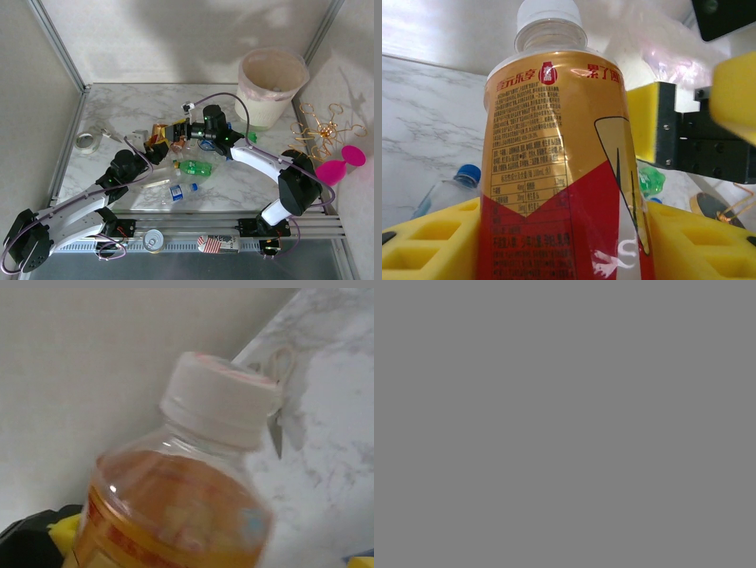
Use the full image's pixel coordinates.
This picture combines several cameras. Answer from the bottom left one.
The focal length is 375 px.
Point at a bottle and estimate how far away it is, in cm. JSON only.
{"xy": [164, 551], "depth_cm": 9.4}
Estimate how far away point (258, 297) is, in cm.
67.8
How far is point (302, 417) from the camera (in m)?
0.44
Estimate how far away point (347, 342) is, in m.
0.47
